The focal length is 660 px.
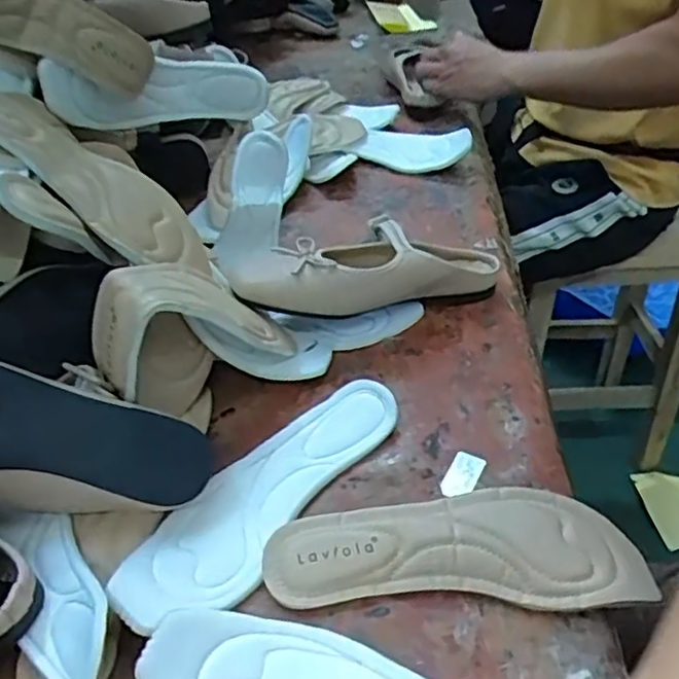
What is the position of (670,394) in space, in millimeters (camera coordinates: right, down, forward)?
(599, 100, 1191)

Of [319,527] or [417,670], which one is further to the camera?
[319,527]

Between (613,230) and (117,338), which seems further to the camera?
(613,230)

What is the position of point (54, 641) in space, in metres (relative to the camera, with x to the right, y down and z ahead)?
(-0.152, 0.161, 0.351)

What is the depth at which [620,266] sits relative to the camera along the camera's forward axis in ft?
3.34

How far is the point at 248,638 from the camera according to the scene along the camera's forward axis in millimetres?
358

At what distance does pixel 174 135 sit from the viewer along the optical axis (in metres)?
0.75

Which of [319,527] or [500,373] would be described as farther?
[500,373]

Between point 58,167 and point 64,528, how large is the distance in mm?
249

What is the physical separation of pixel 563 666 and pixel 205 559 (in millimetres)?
210

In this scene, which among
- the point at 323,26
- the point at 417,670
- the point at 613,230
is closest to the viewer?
the point at 417,670

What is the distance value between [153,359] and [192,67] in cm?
31.3

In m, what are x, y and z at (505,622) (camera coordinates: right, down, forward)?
(0.094, 0.160, 0.371)

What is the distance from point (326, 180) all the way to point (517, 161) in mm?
346

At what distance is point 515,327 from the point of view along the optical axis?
56.7 centimetres

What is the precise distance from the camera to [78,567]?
383 mm

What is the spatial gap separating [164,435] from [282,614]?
0.433ft

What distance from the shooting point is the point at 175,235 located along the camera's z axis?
50.7cm

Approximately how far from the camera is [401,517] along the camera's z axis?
1.333ft

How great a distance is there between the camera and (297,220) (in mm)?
723

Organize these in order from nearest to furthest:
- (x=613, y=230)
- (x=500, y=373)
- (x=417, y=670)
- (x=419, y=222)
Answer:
(x=417, y=670)
(x=500, y=373)
(x=419, y=222)
(x=613, y=230)

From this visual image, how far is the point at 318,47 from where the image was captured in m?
1.20

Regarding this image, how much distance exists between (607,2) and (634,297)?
59.6 centimetres
